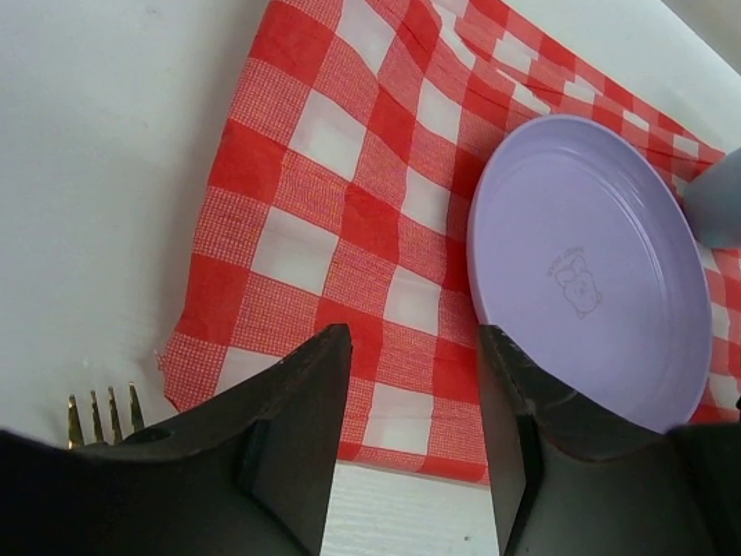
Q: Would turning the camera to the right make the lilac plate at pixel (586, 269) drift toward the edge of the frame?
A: no
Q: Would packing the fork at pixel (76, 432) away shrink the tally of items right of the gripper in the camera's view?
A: no
